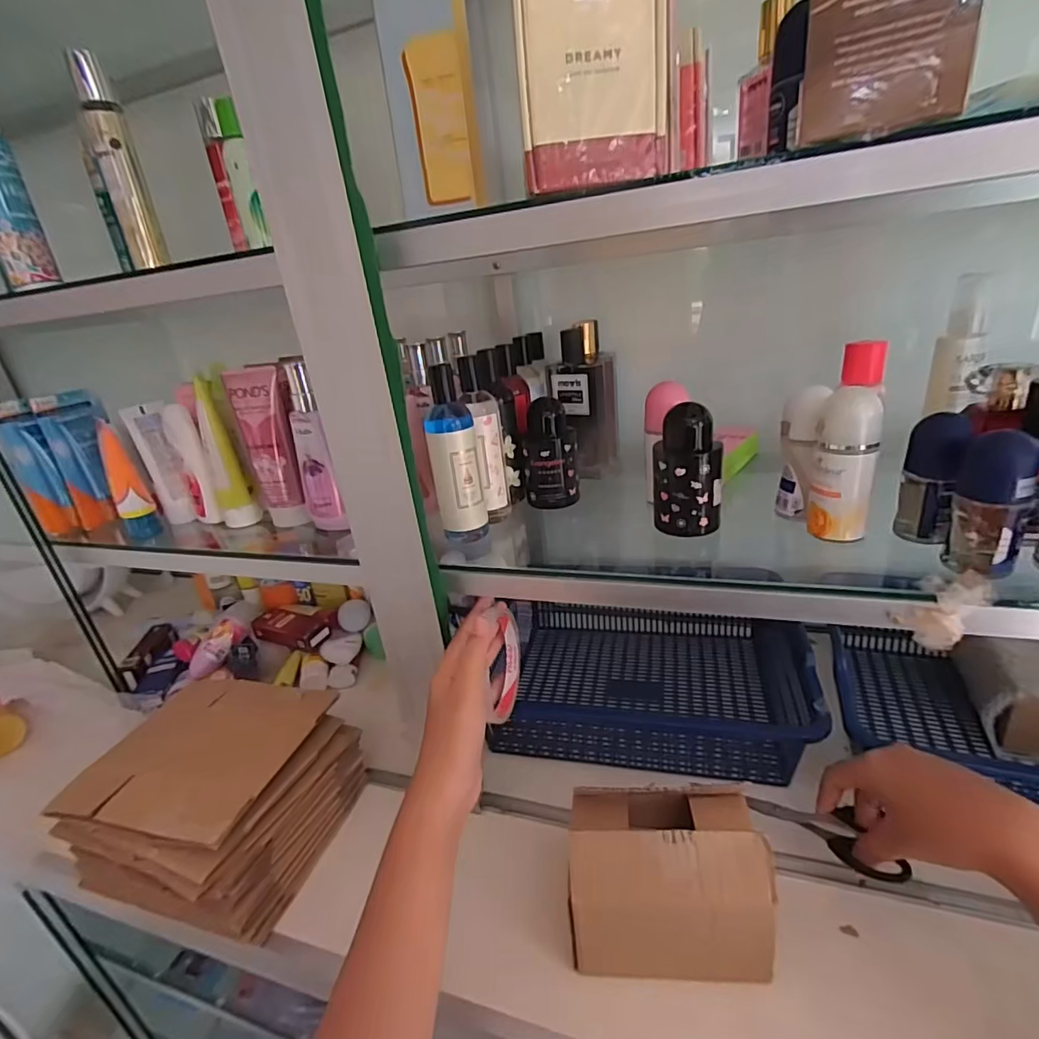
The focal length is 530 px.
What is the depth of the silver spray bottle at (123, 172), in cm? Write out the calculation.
Edge pixels: (74, 47), (147, 269)
Real size ≈ 20.6 cm
Size in the image = √((147 − 74)² + (269 − 47)²) = 234 px
Depth = focal length × real size / size in the image = 530 × 20.6 / 234 = 46.7 cm
